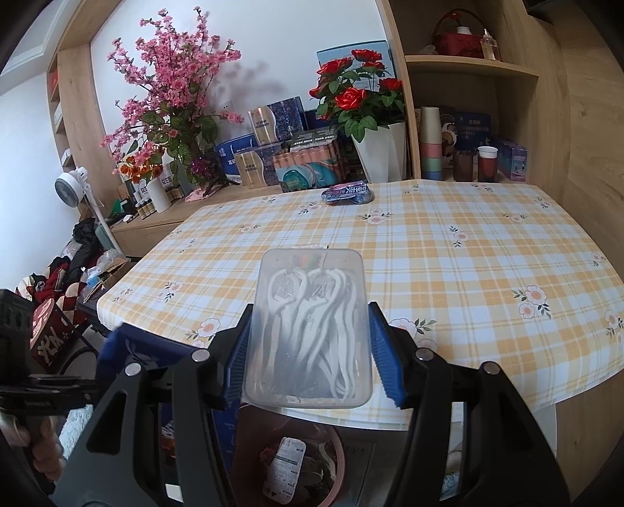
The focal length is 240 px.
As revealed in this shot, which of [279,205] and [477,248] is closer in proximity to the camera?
[477,248]

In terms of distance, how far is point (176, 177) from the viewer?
1123 mm

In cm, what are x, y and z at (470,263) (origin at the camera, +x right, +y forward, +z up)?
(24.2, 31.2, -2.1)

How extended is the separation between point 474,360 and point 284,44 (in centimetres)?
118.2

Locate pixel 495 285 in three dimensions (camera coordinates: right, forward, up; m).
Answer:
(0.257, 0.264, -0.049)

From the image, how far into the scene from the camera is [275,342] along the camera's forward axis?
0.111 metres

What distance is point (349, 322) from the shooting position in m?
0.115

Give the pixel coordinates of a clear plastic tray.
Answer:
(309,296)

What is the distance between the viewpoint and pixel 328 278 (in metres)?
0.130

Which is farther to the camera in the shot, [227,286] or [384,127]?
[384,127]

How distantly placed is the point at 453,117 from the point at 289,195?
2.042 ft

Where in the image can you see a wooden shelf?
(472, 70)

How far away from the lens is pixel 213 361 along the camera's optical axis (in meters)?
0.074

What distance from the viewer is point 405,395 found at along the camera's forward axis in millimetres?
62

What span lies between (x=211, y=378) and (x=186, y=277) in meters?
0.450

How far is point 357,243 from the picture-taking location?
0.424 meters

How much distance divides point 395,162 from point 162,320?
69.3 cm

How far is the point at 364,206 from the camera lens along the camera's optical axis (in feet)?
1.776

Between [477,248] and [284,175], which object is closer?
[477,248]
